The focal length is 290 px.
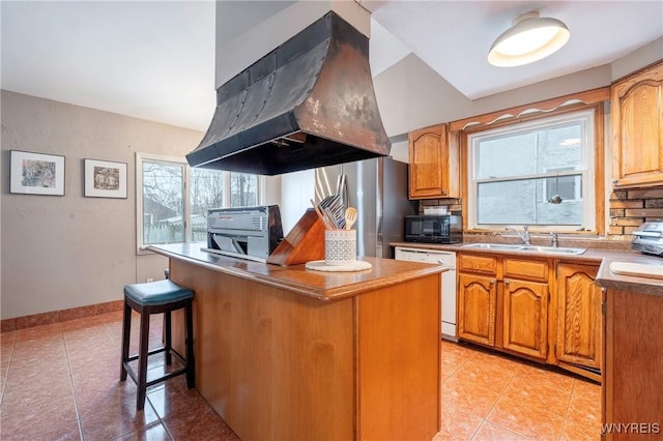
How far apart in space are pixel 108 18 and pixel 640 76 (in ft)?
12.6

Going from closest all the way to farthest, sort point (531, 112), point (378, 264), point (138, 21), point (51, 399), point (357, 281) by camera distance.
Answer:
point (357, 281) < point (378, 264) < point (51, 399) < point (138, 21) < point (531, 112)

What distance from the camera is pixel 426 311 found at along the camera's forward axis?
1388 millimetres

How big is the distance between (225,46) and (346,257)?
1967 mm

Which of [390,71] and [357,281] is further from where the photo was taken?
[390,71]

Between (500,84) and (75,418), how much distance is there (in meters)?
4.00

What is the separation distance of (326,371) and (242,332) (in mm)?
558

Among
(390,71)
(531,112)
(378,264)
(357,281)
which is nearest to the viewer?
(357,281)

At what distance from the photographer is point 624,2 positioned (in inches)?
67.3

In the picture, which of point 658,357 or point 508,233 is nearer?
point 658,357

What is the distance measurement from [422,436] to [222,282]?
1246mm

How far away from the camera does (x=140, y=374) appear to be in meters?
1.75

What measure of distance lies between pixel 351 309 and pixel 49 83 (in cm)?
393

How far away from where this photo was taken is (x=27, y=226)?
318 cm

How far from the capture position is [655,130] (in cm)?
196

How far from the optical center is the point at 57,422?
167 cm

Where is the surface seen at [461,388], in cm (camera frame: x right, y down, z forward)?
(89, 116, 202)

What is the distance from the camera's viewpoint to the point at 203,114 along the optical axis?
154 inches

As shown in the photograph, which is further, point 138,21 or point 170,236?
point 170,236

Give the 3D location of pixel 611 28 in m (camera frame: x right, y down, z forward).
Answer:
(1.82, -1.25, 1.92)

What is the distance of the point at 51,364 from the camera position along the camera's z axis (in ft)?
7.67

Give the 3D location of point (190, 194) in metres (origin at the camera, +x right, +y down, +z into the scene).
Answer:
(-2.10, -0.39, 4.38)

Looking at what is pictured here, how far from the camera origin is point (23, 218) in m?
3.16
